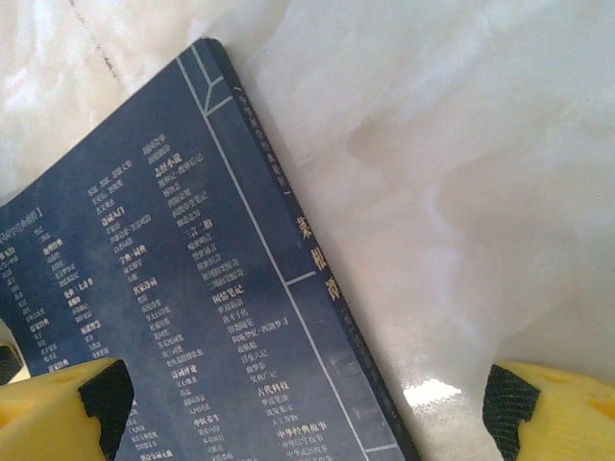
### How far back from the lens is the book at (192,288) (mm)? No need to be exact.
109 millimeters

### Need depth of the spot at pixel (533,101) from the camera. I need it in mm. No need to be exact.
77 millimeters

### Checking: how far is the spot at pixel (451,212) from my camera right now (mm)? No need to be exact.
87 millimeters

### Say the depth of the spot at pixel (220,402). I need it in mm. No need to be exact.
113 millimeters

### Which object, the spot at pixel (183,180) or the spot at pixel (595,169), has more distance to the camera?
the spot at pixel (183,180)

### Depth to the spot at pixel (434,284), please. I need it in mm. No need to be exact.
92 millimeters

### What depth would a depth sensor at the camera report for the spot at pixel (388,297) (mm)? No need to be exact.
97 millimeters

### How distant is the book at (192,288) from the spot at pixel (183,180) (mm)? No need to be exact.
31 millimeters

